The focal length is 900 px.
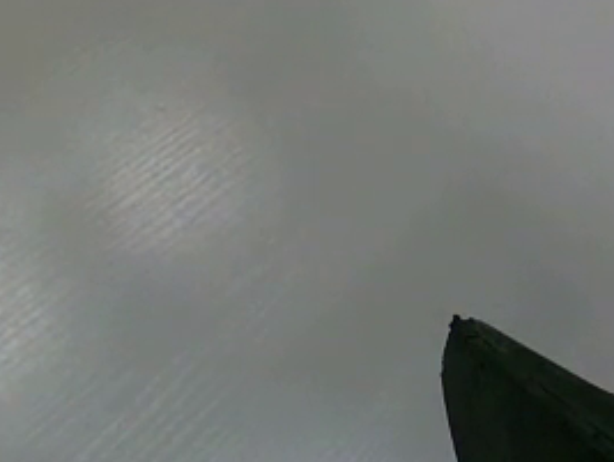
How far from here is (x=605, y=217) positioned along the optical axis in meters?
0.494

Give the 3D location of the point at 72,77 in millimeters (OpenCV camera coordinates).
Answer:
(-95, -62, 358)

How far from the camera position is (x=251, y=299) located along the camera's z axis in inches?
14.83

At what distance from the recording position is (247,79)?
399mm

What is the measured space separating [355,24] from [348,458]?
0.203 meters

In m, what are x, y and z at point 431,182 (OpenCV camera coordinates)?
(0.058, -0.023, 0.439)

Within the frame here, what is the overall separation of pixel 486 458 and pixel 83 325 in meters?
0.236

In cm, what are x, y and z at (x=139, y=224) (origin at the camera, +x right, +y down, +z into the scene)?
(-6.8, -0.3, 35.8)

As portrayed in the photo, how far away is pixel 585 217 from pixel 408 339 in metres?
0.136

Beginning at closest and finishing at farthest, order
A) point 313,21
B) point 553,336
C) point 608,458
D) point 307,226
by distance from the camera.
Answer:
point 608,458 → point 307,226 → point 313,21 → point 553,336

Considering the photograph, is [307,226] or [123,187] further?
[307,226]

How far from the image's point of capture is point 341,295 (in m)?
0.399

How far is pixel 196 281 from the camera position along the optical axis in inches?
14.41

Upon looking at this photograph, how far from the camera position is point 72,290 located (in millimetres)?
338

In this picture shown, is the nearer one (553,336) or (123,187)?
(123,187)

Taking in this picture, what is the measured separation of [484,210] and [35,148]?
221 millimetres

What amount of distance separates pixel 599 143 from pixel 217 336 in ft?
0.835

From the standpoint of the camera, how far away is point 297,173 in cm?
40.2

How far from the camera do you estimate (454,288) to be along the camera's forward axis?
1.418 feet

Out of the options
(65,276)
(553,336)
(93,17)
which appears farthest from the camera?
(553,336)

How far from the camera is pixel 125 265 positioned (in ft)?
1.154

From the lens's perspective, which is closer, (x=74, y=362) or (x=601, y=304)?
(x=74, y=362)

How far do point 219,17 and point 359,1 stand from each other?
0.079 meters
